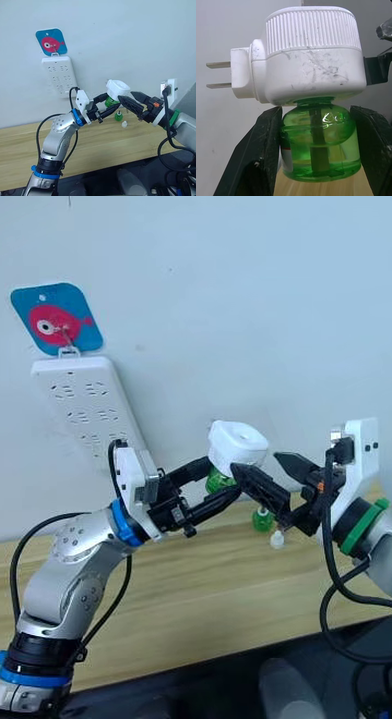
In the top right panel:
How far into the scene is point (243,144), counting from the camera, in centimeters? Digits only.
6.6

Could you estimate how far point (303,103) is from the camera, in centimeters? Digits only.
7.8

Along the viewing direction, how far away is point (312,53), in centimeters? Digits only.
6.9

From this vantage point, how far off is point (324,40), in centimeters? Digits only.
7.0

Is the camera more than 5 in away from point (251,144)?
nope

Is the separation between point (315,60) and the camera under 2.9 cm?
nope

